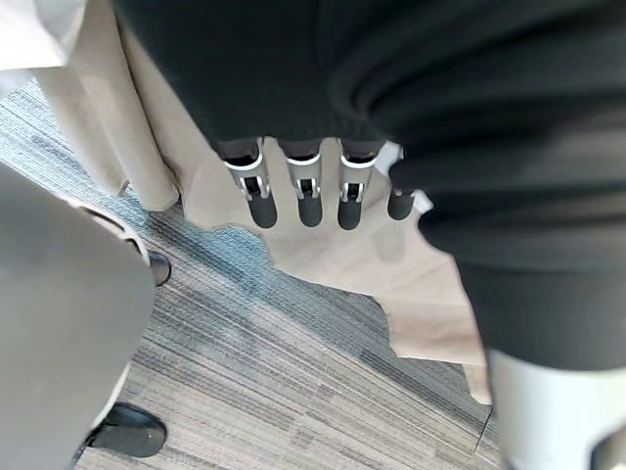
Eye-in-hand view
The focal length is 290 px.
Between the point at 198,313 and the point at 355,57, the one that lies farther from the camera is the point at 198,313.
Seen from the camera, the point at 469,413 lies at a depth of sixty-eight centimetres.
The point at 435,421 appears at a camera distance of sixty-six centimetres.
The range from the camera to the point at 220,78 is seven centimetres.
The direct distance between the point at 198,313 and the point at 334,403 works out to thirty-two centimetres.
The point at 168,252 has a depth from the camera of fifty-two centimetres.
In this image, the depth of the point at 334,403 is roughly sixty centimetres.
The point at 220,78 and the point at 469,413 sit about eighty-three centimetres from each other.
